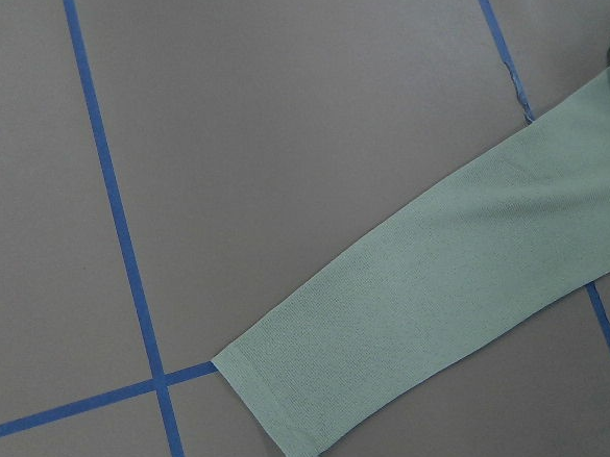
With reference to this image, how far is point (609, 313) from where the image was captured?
17.57 inches

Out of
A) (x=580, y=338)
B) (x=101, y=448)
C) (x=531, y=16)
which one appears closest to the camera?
(x=101, y=448)

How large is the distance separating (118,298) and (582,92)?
484 millimetres

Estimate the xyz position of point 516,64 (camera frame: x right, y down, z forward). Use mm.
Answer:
(212, -165, 483)

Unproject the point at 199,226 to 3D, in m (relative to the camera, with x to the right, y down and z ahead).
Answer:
(-0.094, -0.002, 0.435)

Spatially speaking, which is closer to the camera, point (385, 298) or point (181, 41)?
point (385, 298)

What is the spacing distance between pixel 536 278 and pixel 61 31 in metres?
0.500

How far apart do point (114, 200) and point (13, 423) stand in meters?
0.201

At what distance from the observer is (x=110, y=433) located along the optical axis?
1.320 feet

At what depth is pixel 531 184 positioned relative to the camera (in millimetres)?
460

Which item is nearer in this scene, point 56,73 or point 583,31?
point 56,73

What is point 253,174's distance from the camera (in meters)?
0.446

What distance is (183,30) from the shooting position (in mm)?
465

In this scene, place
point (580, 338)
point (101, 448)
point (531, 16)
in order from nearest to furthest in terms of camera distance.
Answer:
point (101, 448) < point (580, 338) < point (531, 16)

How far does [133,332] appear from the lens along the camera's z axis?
1.367ft

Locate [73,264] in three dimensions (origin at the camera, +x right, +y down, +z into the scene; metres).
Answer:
(-0.200, 0.032, 0.423)

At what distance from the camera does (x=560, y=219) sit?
0.457 metres

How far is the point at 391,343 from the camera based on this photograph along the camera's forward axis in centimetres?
42.8

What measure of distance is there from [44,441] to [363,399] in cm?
26.6

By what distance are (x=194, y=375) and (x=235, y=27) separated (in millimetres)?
325

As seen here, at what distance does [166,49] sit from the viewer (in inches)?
18.16

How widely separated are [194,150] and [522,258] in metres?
0.321
